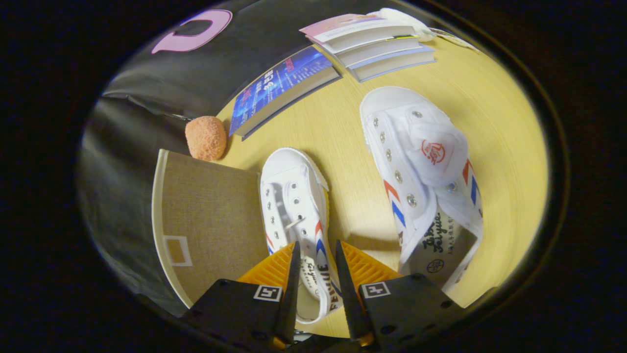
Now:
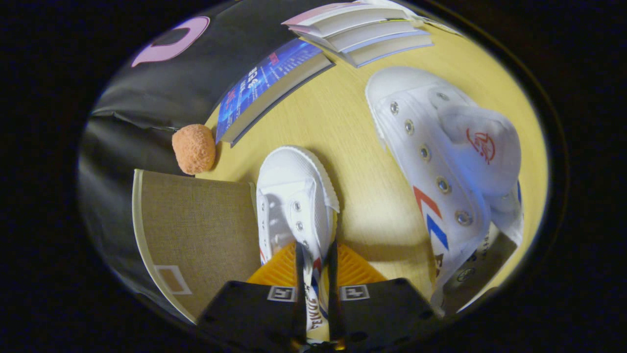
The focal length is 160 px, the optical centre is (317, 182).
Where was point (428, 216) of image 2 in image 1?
[392, 202]
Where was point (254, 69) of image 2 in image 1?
[271, 72]
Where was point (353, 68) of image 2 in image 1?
[357, 83]
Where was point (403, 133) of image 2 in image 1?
[379, 141]
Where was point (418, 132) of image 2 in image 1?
[387, 141]
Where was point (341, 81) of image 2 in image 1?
[344, 93]
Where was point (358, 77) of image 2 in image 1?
[359, 91]
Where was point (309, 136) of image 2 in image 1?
[312, 137]
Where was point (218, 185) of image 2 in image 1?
[231, 171]
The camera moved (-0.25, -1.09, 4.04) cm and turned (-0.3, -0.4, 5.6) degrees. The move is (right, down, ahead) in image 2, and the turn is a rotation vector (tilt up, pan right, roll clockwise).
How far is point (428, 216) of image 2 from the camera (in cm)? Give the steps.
Match in image 1: (392, 202)
Lens distortion: too large to triangulate
Estimated depth: about 7.4 cm
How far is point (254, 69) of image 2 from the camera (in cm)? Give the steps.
Match in image 1: (271, 72)
Lens distortion: too large to triangulate
Estimated depth: about 23.8 cm
